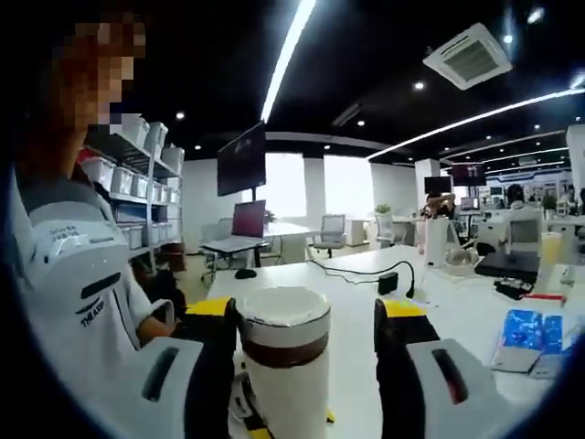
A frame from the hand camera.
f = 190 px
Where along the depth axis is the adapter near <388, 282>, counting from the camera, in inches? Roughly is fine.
21 inches.
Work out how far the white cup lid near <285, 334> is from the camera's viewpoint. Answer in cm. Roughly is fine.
7 centimetres.
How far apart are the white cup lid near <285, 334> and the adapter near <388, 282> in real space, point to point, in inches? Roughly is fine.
22 inches.
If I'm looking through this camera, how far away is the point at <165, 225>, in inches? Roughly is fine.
97 inches.
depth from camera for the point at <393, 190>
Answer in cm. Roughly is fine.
579 centimetres.
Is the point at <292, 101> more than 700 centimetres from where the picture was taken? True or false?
False.
